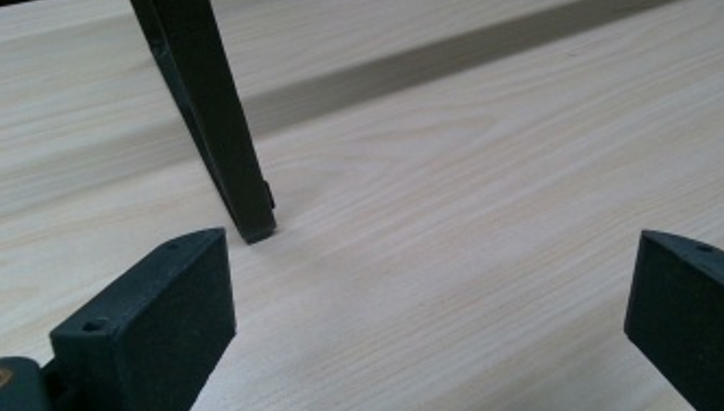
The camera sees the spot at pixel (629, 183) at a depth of 24.8 centimetres.
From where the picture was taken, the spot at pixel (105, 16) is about 47.0 centimetres away.
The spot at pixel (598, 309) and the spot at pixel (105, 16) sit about 49.5 centimetres from each other.
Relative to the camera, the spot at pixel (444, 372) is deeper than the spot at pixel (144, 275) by 9.9 centimetres.
